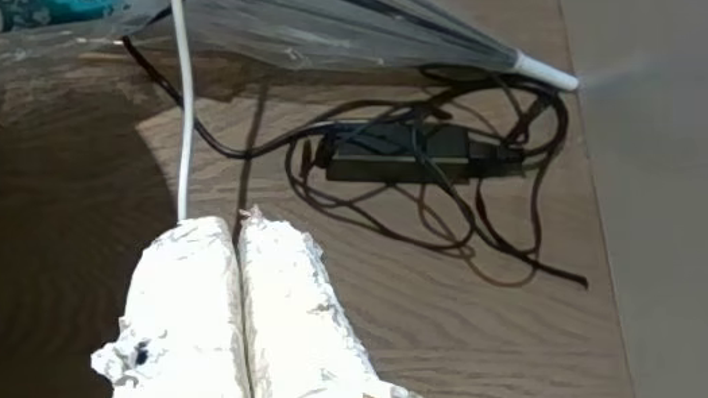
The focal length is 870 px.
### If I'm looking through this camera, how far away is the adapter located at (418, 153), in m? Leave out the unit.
0.749

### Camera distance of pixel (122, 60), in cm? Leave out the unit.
75.2

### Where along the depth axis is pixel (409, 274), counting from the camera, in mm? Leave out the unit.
710

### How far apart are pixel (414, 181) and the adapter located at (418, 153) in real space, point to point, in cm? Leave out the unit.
2.3

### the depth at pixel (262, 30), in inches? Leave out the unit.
28.6

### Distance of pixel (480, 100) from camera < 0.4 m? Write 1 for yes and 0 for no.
0

